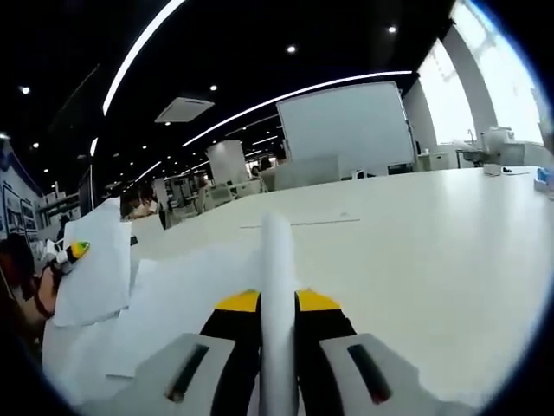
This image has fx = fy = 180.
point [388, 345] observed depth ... 82 mm
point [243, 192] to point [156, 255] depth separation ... 3343 mm
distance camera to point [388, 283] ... 144 mm
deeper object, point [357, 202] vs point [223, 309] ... Point [357, 202]
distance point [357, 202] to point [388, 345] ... 400 mm
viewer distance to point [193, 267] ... 286 mm
